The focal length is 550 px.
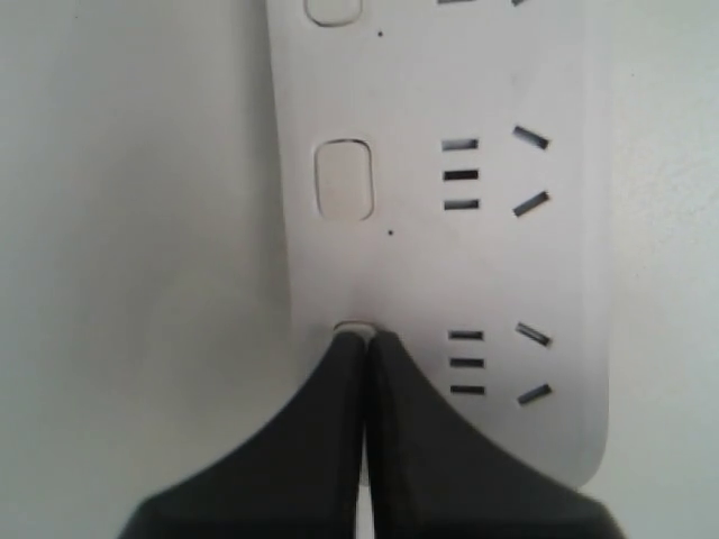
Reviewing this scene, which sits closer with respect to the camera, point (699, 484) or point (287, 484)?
point (287, 484)

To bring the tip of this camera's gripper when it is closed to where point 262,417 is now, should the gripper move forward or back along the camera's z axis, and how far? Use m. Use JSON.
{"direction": "forward", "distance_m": 0.048}

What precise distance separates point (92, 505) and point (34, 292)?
7.4 cm

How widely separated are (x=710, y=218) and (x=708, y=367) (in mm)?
38

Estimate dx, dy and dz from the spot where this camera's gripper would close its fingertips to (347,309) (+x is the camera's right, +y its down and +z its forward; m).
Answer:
(-0.004, -0.017, 0.005)

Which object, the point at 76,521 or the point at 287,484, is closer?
the point at 287,484

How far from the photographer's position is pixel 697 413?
0.143 meters

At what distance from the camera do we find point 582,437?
0.120 metres

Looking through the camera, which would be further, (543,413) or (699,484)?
(699,484)

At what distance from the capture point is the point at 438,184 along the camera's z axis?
0.118m

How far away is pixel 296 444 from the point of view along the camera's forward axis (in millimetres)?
73

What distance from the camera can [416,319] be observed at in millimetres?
123

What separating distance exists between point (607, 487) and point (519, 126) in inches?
4.07

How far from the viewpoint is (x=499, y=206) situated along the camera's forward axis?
117 mm

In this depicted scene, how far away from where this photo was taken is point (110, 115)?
0.162m

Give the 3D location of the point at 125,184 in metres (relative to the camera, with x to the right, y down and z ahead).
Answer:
(-0.069, -0.016, 0.165)

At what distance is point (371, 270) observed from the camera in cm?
12.3

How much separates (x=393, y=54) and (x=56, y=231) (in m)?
0.120

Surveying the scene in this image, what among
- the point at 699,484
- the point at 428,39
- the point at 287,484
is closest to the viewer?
the point at 287,484

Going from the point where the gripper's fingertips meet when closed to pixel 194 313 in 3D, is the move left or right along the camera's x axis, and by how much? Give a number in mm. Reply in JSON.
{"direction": "left", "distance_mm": 51}

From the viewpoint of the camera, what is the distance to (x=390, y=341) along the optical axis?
110 millimetres

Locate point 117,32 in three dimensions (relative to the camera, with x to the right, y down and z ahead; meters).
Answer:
(-0.067, -0.058, 0.157)

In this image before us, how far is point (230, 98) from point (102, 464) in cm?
12.6

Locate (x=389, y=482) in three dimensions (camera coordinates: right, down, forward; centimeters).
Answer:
(0.4, 2.7, 6.3)

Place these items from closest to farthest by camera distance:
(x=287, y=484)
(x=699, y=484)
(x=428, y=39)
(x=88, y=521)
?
1. (x=287, y=484)
2. (x=428, y=39)
3. (x=699, y=484)
4. (x=88, y=521)

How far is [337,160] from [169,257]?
0.072 metres

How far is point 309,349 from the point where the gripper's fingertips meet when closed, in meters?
0.017
